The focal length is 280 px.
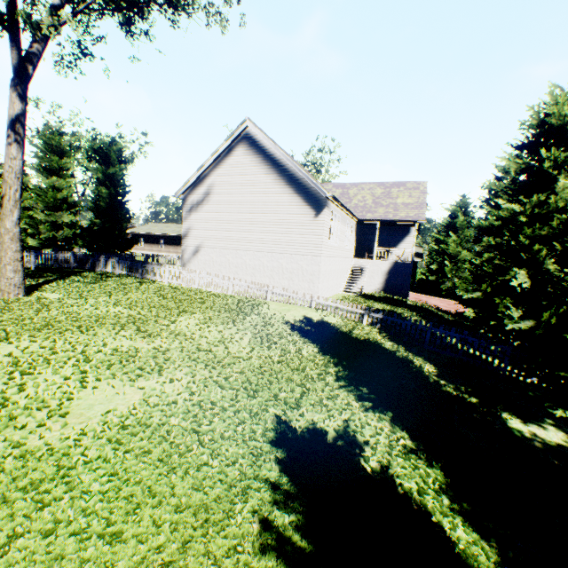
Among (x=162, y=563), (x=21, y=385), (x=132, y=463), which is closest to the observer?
(x=162, y=563)

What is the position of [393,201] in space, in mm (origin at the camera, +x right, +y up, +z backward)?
(9859, 7385, -25547)

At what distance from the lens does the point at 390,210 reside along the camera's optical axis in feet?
80.6

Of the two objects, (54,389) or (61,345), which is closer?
(54,389)

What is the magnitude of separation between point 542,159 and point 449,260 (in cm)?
2357

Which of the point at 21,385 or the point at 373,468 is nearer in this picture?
the point at 373,468

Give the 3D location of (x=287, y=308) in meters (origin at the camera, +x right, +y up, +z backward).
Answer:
(0.15, -1.19, -13.89)

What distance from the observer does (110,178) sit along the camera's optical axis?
87.7 feet

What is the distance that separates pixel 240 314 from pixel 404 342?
23.1 ft

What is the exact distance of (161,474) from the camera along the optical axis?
385 centimetres

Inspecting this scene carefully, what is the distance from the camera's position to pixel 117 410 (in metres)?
4.89

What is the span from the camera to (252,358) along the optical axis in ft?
25.7

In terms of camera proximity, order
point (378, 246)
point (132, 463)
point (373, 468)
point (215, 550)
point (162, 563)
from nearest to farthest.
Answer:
point (162, 563) < point (215, 550) < point (132, 463) < point (373, 468) < point (378, 246)

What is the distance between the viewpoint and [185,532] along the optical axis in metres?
3.25

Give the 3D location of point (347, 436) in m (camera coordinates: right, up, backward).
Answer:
(1.21, -2.89, -5.39)

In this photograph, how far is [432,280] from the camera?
34938 mm

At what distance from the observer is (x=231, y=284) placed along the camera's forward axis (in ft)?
54.6

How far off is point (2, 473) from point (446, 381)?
35.8 feet

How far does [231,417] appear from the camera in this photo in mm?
5215

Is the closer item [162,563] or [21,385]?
[162,563]

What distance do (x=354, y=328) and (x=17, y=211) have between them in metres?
14.5

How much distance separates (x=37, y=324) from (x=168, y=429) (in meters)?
6.35

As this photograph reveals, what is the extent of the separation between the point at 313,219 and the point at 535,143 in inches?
394
